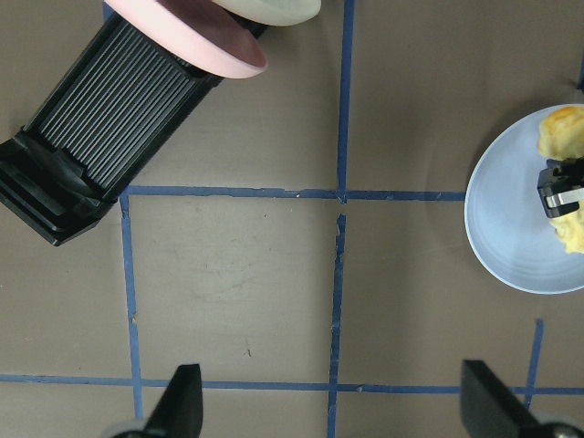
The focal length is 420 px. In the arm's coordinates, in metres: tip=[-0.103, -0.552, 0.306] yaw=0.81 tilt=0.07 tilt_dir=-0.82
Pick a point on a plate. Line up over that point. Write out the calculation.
Plate: at (505, 228)
Going straight down, the gripper lands at: (308, 219)
Gap right in the image ~ 0.216 m
Gap up in the image ~ -0.012 m
Image right, in the arm's axes = (cos(yaw), sin(yaw)) = (cos(0.81), sin(0.81)) = (0.689, 0.724)
Image up, in the arm's axes = (-sin(yaw), cos(yaw)) = (-0.724, 0.689)
Move = gap right * image right + gap up * image up = 0.216 * (0.689, 0.724) + (-0.012) * (-0.724, 0.689) = (0.158, 0.148) m
Goal = tip + move = (-0.103, -0.552) + (0.158, 0.148) = (0.055, -0.404) m
Length of the move = sqrt(0.158**2 + 0.148**2) = 0.216 m
Already lined up (within 0.02 m)? 0.216 >= 0.02, so no
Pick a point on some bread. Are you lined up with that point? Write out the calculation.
Bread: at (567, 131)
Going straight down, the gripper lands at: (308, 219)
Gap right in the image ~ 0.239 m
Gap up in the image ~ 0.091 m
Image right, in the arm's axes = (cos(yaw), sin(yaw)) = (cos(0.81), sin(0.81)) = (0.689, 0.724)
Image up, in the arm's axes = (-sin(yaw), cos(yaw)) = (-0.724, 0.689)
Move = gap right * image right + gap up * image up = 0.239 * (0.689, 0.724) + 0.091 * (-0.724, 0.689) = (0.099, 0.236) m
Goal = tip + move = (-0.103, -0.552) + (0.099, 0.236) = (-0.004, -0.316) m
Length of the move = sqrt(0.099**2 + 0.236**2) = 0.256 m
Lined up (within 0.02 m)? 0.256 >= 0.02, so no
